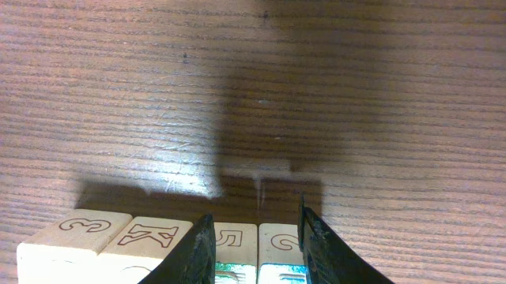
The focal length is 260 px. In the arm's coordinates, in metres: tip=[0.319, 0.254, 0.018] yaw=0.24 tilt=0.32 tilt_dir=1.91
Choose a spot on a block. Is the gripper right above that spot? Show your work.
Block: pixel (57, 255)
Where the gripper would land: (252, 207)
Error right in the image: about -0.073 m
Error up in the image: about -0.009 m
Image right, in the arm's axes = (cos(yaw), sin(yaw)) = (cos(0.24), sin(0.24)) = (0.971, 0.238)
Image up, in the arm's axes = (-sin(yaw), cos(yaw)) = (-0.238, 0.971)
Move = error right * image right + error up * image up = -0.073 * (0.971, 0.238) + (-0.009) * (-0.238, 0.971) = (-0.069, -0.026) m
Target = tip + move = (0.319, 0.254) + (-0.069, -0.026) = (0.250, 0.228) m
Length of the move = sqrt((-0.069)^2 + (-0.026)^2) = 0.074 m
Lined up (within 0.02 m)? 0.074 >= 0.02, so no
